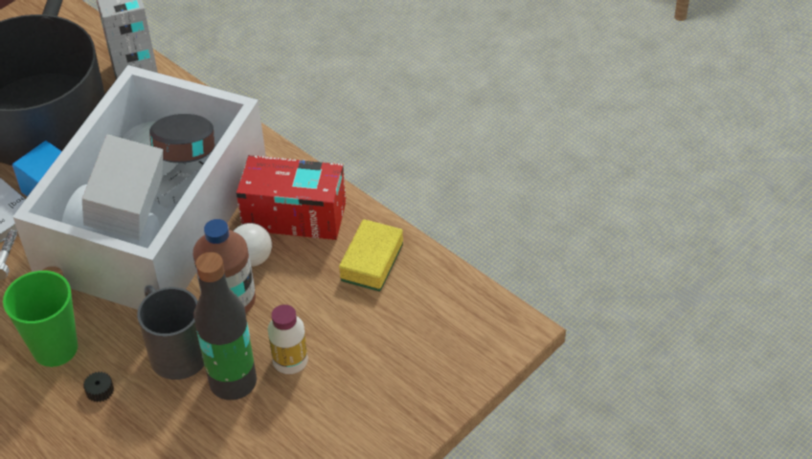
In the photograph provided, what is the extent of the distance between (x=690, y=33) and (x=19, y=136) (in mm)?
1742

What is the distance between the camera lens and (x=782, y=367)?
263.2cm

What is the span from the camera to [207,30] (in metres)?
3.282

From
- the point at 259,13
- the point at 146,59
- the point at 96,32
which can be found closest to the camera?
the point at 146,59

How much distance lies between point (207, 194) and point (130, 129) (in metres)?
0.193

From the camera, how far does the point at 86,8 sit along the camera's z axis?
7.423ft

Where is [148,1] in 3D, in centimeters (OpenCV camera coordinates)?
(-60.0, -53.3, 335.3)

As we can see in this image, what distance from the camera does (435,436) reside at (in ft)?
5.669

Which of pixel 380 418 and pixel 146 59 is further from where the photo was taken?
pixel 146 59

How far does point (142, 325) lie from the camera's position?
68.23 inches

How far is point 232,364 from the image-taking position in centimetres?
171.5

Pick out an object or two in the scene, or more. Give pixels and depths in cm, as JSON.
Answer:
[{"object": "box", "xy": [126, 34], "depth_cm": 201.9}, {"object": "gear", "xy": [99, 386], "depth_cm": 176.6}]

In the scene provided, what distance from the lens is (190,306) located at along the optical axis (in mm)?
1786

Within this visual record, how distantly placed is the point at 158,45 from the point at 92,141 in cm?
136.3

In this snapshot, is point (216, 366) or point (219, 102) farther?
point (219, 102)

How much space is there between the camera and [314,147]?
3.029 meters

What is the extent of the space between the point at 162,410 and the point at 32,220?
29.5cm

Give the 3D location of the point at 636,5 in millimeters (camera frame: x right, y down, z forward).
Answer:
(530, -516, 3303)
